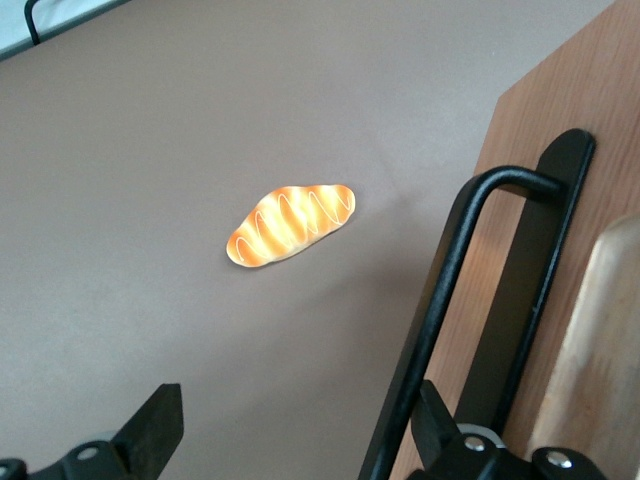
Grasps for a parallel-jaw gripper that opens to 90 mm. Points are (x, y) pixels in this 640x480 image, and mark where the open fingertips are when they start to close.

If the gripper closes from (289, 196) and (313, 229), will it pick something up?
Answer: No

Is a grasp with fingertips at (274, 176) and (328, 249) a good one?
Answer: Yes

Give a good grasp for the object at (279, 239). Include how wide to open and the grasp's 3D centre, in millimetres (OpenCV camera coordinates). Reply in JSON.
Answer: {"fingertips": [[268, 183], [312, 256]], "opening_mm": 85, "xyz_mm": [-33, -25, 386]}

